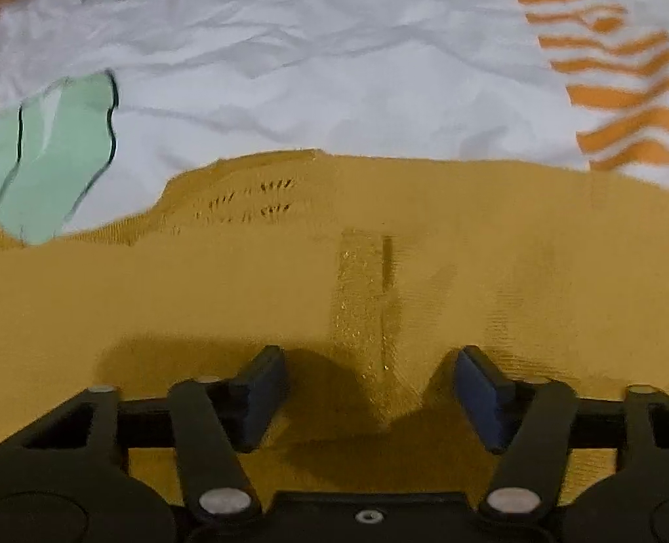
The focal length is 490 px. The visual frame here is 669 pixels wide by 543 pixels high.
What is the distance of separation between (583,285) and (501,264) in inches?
1.18

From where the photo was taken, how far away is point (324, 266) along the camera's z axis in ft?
0.568

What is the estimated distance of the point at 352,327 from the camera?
0.156 metres

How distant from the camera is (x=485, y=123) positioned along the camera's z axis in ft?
0.707

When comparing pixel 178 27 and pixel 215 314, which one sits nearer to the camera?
pixel 215 314

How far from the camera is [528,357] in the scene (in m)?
0.142

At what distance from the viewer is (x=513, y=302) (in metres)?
0.153

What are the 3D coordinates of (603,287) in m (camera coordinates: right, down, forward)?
(0.092, 0.006, 0.151)

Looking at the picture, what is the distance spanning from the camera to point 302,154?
0.217m

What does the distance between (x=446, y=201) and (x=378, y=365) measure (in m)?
0.072

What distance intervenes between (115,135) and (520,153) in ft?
0.729

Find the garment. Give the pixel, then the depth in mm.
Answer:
(234, 288), 174 mm

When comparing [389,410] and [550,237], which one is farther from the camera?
[550,237]

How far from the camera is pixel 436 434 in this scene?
13.2 cm

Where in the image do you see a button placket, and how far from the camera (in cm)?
(362, 288), 16.4 cm

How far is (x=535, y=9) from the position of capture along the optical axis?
0.279 m

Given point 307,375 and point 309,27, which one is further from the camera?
point 309,27

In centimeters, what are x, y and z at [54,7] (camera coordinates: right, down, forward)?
(-40.3, -36.1, 53.4)

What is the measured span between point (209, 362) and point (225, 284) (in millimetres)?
32
